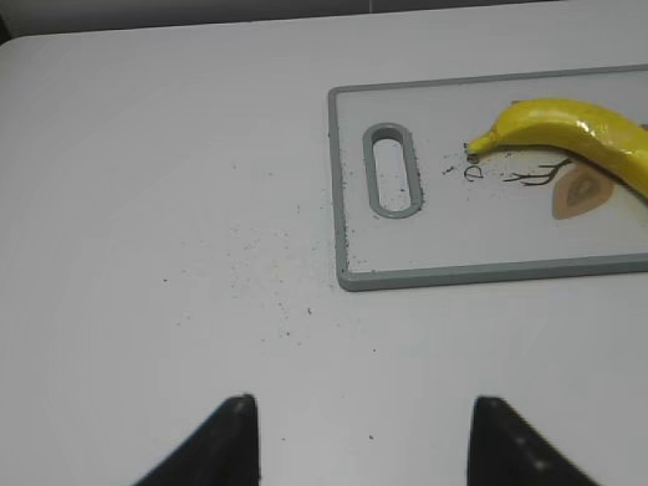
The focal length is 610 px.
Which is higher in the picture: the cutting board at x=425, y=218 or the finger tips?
In the picture, the cutting board at x=425, y=218 appears higher than the finger tips.
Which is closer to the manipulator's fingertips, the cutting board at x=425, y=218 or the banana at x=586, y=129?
My pick is the cutting board.
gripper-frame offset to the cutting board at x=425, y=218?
Go 5.0 cm to the right, 4.2 cm down and 33.9 cm forward.
